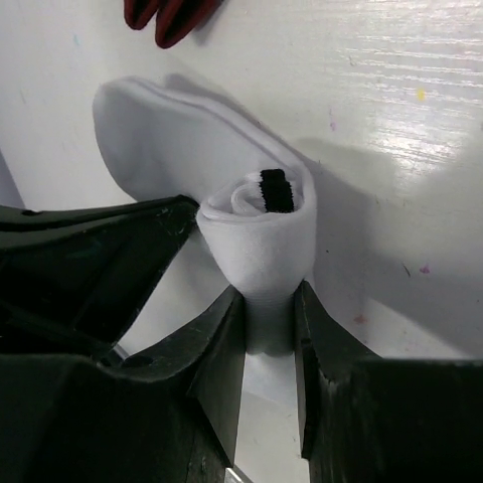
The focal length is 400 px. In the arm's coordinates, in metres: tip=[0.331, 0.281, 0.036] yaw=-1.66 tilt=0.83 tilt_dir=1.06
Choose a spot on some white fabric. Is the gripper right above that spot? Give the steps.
White fabric: at (169, 141)
Spot straight below the gripper: (314, 261)
Gap right in the picture: about -0.078 m
Gap up in the picture: about 0.036 m
Picture right, in the arm's axes = (cos(yaw), sin(yaw)) = (cos(-1.66), sin(-1.66)) = (-0.089, -0.996)
Picture up, in the arm's axes = (-sin(yaw), cos(yaw)) = (0.996, -0.089)
Move = gap right * picture right + gap up * picture up = -0.078 * (-0.089, -0.996) + 0.036 * (0.996, -0.089) = (0.043, 0.074) m
New position = tip + move = (0.331, 0.281) + (0.043, 0.074) = (0.374, 0.355) m
Distance to move = sqrt(0.043^2 + 0.074^2) = 0.086 m
Lined up (within 0.02 m)? 0.086 >= 0.02, so no
